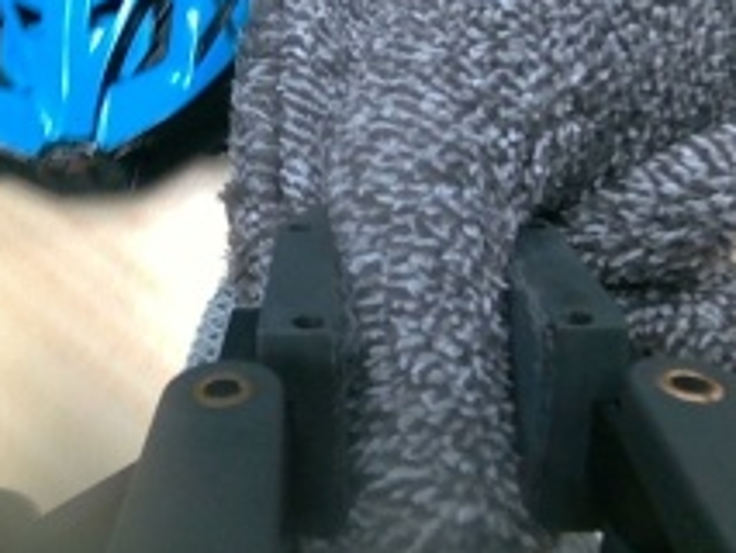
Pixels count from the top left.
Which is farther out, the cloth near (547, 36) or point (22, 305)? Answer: point (22, 305)
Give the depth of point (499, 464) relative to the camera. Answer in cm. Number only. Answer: 8
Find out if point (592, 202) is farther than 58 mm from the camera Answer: yes
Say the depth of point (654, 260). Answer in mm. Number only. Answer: 93
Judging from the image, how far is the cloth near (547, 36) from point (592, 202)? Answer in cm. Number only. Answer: 2
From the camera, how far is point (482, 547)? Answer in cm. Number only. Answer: 8
